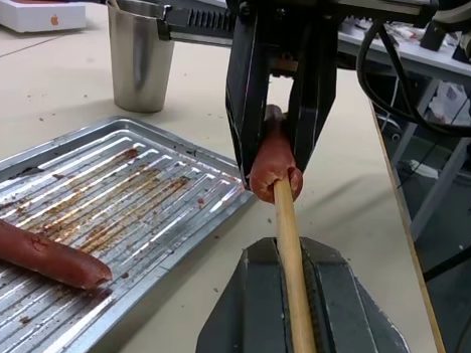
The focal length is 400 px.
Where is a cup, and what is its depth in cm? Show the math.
Position in the image: (141, 54)
Opposite edges: (111, 55), (172, 51)
Size in pixels = √((172 - 111)² + (55 - 51)²) = 61 px
Actual size ≈ 5.6 cm
Depth = focal length · actual size / size in pixels = 400 · 5.6 / 61 = 36.7 cm
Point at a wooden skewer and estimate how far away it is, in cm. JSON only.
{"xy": [289, 248], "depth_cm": 8.9}
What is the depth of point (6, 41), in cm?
46.9
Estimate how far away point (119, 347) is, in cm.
17.1
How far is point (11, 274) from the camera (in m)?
0.19
